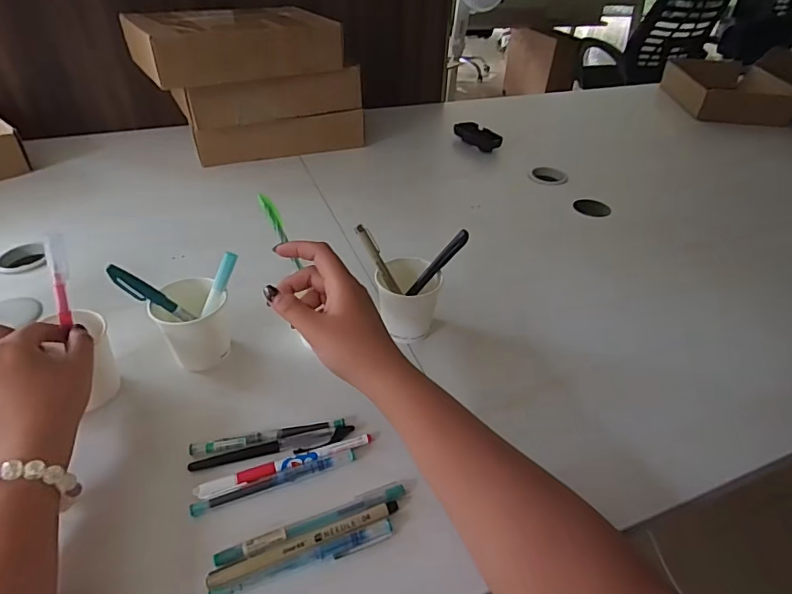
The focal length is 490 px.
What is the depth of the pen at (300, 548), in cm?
35.7
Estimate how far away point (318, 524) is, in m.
0.36
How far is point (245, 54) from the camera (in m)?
0.77
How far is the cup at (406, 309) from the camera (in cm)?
53.6
